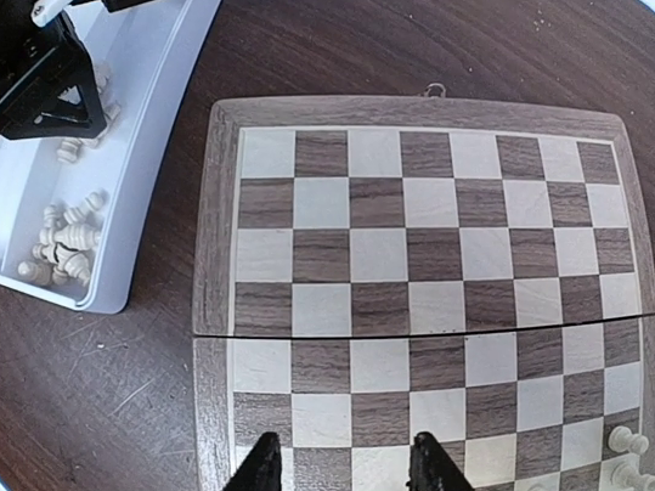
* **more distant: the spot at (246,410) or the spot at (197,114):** spot at (197,114)
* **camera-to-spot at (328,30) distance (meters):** 0.28
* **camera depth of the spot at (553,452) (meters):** 0.19
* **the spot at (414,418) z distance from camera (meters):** 0.20
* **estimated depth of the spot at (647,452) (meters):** 0.19
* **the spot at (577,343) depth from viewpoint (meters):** 0.21
